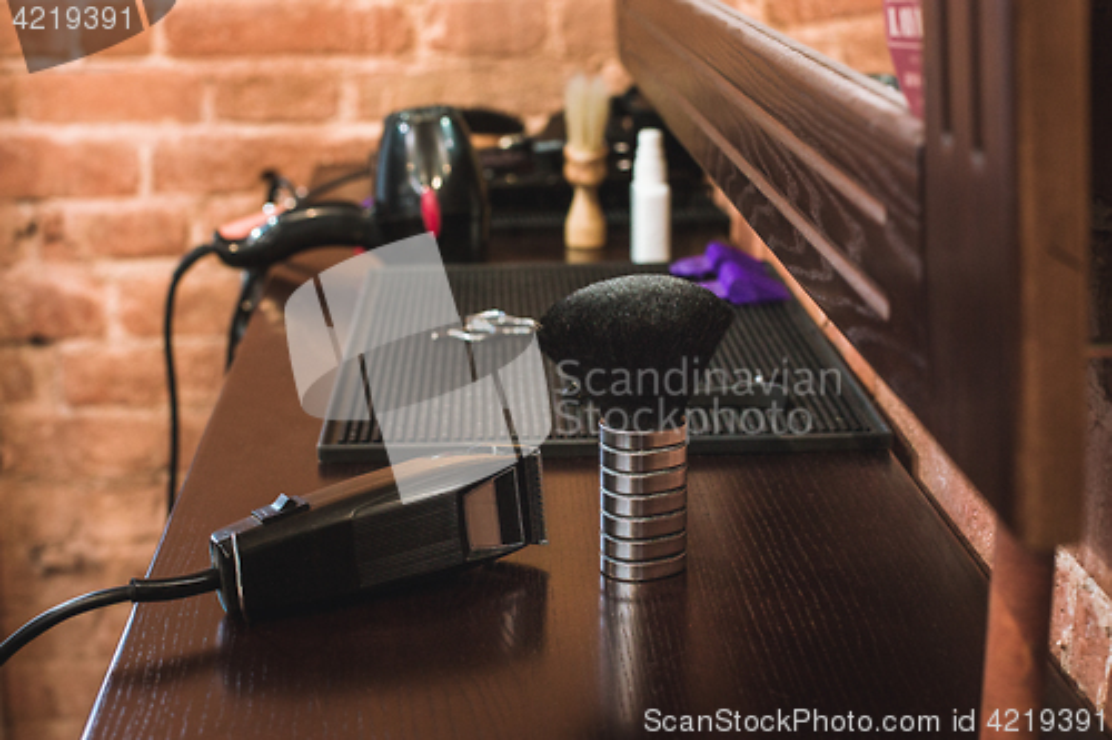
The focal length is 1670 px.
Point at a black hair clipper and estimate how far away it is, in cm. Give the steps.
Position in the image: (379, 532)
Edge pixels: (223, 572), (539, 487)
Apparent size = sqrt((539 - 223)^2 + (572 - 487)^2) = 327 px
Actual size: about 16.7 cm
Distance from the camera = focal length * actual size / apparent size = 1670 * 16.7 / 327 = 85.3 cm
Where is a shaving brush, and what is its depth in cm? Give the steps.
Position in the image: (639, 405)
Edge pixels: (634, 276), (646, 578)
Apparent size = sqrt((646 - 634)^2 + (578 - 276)^2) = 302 px
Actual size: about 14.8 cm
Distance from the camera = focal length * actual size / apparent size = 1670 * 14.8 / 302 = 81.8 cm
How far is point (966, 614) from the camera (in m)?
0.83
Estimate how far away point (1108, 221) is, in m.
0.78
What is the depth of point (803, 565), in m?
0.89
